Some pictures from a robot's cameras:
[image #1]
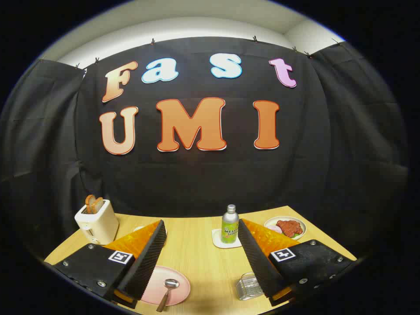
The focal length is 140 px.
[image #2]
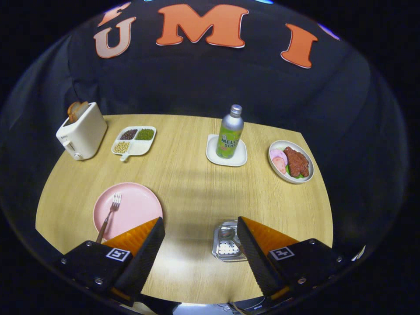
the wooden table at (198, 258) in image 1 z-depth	0.368 m
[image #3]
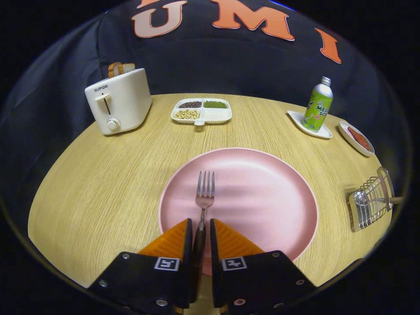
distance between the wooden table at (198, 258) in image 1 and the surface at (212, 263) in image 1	0.058 m
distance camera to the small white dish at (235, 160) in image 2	0.446 m
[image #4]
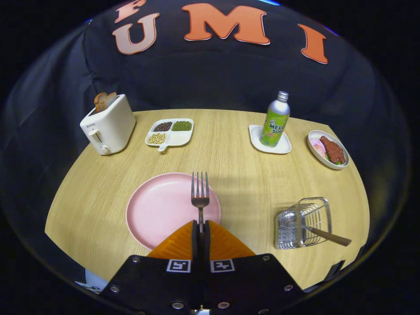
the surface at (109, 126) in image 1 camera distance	0.686 m
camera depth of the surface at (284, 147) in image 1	0.732 m
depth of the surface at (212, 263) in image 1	0.338 m
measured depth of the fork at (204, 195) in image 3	0.181 m
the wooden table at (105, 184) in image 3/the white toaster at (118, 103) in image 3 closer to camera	the wooden table
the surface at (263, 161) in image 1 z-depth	0.736 m
